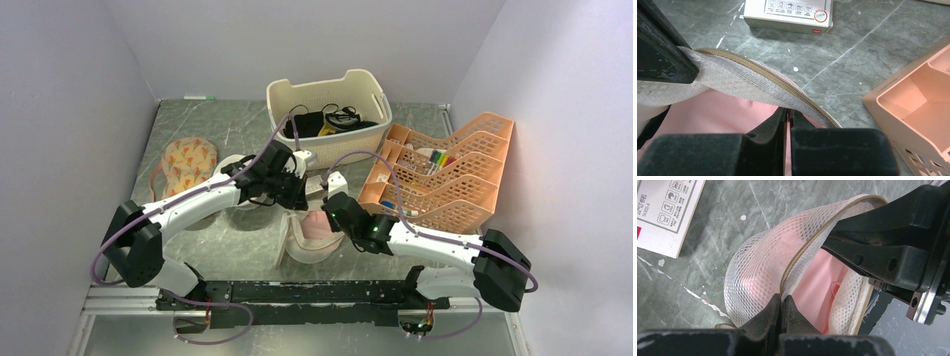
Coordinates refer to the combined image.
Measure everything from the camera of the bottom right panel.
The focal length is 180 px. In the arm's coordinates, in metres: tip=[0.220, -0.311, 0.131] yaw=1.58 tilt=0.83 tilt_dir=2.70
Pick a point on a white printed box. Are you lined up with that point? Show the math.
White printed box: at (658, 206)
Going straight down, the gripper lands at: (749, 275)
Gap right in the image ≈ -0.094 m
Gap up in the image ≈ 0.078 m
Image right, in the arm's axes = (cos(yaw), sin(yaw)) = (cos(1.58), sin(1.58)) = (-0.009, 1.000)
Image up, in the arm's axes = (-sin(yaw), cos(yaw)) = (-1.000, -0.009)
Move = gap right × image right + gap up × image up = -0.094 × (-0.009, 1.000) + 0.078 × (-1.000, -0.009) = (-0.077, -0.095) m
Goal = tip + move = (0.220, -0.311) + (-0.077, -0.095) = (0.143, -0.406) m
Distance to move = √((-0.077)² + (-0.095)²) = 0.122 m
Lined up (within 0.02 m)? 0.122 ≥ 0.02, so no
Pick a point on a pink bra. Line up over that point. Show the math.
Pink bra: at (820, 287)
Going straight down, the gripper lands at: (749, 275)
Gap right in the image ≈ 0.076 m
Gap up in the image ≈ -0.011 m
Image right, in the arm's axes = (cos(yaw), sin(yaw)) = (cos(1.58), sin(1.58)) = (-0.009, 1.000)
Image up, in the arm's axes = (-sin(yaw), cos(yaw)) = (-1.000, -0.009)
Move = gap right × image right + gap up × image up = 0.076 × (-0.009, 1.000) + (-0.011) × (-1.000, -0.009) = (0.010, 0.076) m
Goal = tip + move = (0.220, -0.311) + (0.010, 0.076) = (0.230, -0.235) m
Distance to move = √(0.010² + 0.076²) = 0.077 m
Lined up before moving (within 0.02 m)? 0.077 ≥ 0.02, so no
